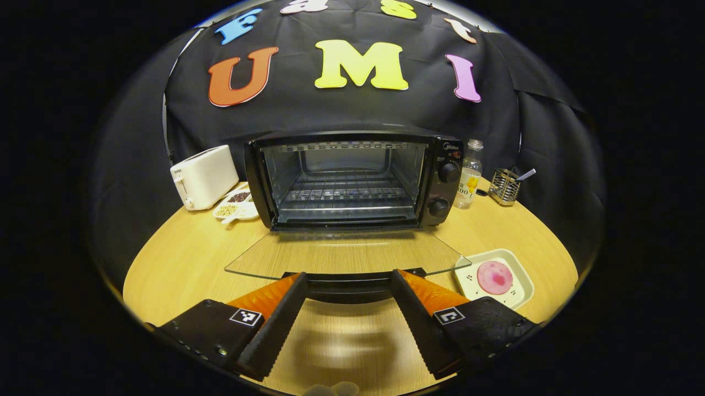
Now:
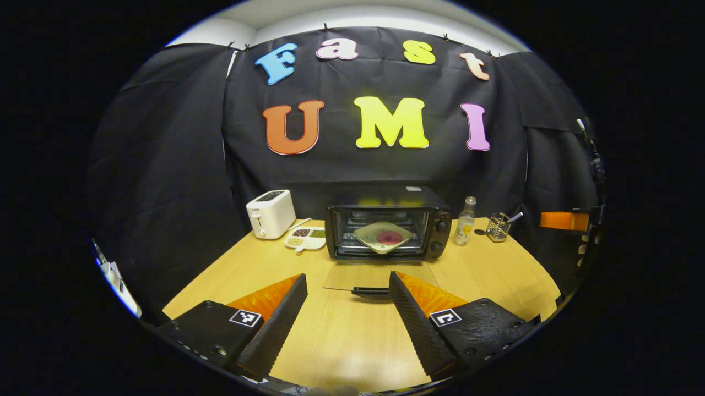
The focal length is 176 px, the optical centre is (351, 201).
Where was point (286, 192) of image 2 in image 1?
[222, 148]
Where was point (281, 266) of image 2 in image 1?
[206, 246]
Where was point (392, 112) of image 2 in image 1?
[362, 53]
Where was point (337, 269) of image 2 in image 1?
[279, 247]
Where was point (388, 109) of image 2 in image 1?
[358, 51]
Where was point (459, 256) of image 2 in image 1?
[465, 223]
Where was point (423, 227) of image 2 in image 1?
[415, 176]
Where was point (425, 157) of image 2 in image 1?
[403, 101]
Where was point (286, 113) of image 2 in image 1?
[233, 64]
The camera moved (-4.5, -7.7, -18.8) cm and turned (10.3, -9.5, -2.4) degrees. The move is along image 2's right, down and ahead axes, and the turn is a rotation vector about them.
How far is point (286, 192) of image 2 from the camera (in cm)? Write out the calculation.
In image 1: (222, 148)
Lens distortion: too large to triangulate
Depth by eye ≈ 70.5 cm
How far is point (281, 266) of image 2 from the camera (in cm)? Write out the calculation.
In image 1: (206, 246)
Lens distortion: too large to triangulate
Depth by eye ≈ 45.2 cm
